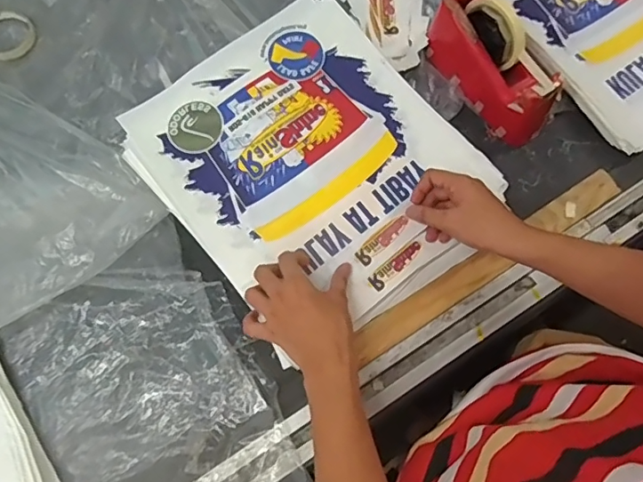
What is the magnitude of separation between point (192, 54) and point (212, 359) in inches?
16.92

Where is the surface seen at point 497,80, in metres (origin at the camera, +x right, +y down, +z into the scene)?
(0.223, -0.203, 0.628)

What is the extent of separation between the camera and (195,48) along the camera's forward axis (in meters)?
0.726

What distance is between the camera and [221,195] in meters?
0.640

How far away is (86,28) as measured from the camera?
0.739 metres

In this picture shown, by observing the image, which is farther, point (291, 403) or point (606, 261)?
point (291, 403)

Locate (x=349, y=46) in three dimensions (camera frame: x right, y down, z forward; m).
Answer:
(0.038, -0.267, 0.682)

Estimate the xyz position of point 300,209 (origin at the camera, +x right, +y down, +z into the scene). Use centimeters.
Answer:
(-2.7, -4.0, 63.5)

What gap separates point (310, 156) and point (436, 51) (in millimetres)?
237

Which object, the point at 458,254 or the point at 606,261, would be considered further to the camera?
the point at 458,254

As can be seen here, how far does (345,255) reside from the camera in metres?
0.616

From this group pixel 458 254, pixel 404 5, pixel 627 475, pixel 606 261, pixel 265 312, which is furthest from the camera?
pixel 404 5

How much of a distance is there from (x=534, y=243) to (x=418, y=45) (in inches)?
13.83

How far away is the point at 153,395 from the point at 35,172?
316 mm

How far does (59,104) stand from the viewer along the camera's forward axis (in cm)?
69.4

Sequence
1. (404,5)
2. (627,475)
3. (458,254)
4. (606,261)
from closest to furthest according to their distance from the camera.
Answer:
1. (627,475)
2. (606,261)
3. (458,254)
4. (404,5)

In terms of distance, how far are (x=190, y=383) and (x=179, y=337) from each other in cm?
5.6

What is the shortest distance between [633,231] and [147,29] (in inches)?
28.12

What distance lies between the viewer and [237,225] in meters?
0.630

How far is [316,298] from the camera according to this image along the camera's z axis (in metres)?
0.537

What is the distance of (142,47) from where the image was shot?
721 mm

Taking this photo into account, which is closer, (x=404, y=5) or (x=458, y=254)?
(x=458, y=254)

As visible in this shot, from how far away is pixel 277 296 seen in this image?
0.538 metres
